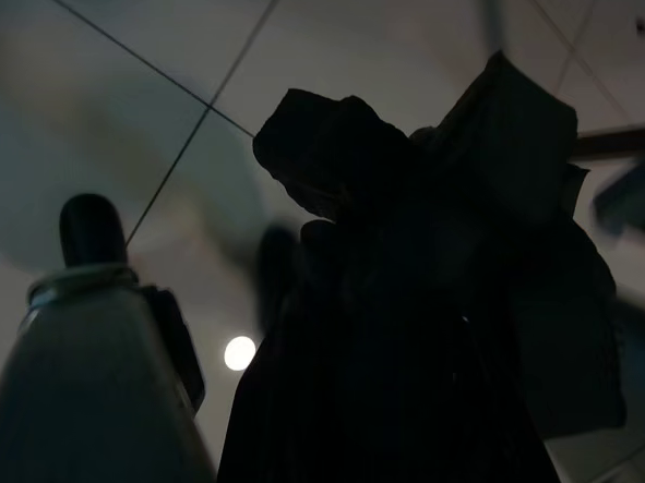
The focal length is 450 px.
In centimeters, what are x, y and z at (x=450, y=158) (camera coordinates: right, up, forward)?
(2.4, 1.5, 8.2)

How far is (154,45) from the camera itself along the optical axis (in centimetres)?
55.1

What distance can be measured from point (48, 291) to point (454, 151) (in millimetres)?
240

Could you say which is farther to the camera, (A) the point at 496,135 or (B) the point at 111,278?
(B) the point at 111,278

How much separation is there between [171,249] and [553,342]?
1.798 feet

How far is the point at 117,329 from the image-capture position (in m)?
0.219

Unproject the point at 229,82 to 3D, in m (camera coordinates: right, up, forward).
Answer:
(-0.124, 0.214, 0.592)

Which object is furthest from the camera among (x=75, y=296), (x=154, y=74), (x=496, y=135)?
(x=154, y=74)

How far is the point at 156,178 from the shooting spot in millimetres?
564

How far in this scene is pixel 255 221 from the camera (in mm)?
619

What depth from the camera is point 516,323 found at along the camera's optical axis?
86 millimetres

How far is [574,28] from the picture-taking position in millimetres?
903

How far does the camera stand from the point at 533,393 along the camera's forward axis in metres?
0.088

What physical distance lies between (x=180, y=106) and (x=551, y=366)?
571mm

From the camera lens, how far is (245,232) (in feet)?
2.013

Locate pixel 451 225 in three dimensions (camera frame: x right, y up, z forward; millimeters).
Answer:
(24, 3, 83)

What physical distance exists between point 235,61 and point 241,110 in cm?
6.5

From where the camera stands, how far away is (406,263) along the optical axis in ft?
0.271

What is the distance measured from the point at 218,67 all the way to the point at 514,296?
1.904 feet

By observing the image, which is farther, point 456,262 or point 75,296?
point 75,296

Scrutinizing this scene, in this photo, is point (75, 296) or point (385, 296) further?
point (75, 296)

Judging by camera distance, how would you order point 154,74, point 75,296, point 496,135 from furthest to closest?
1. point 154,74
2. point 75,296
3. point 496,135
